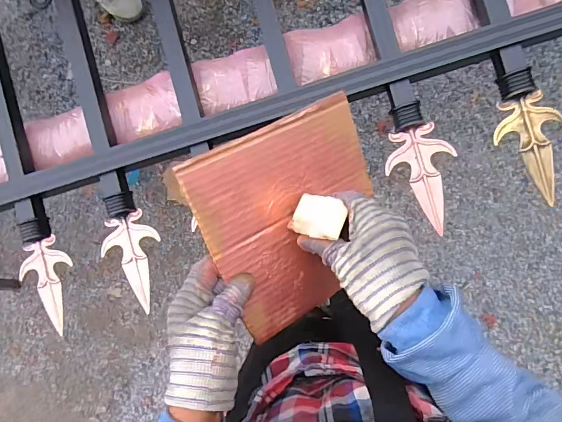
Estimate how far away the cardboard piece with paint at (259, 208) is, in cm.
36.6
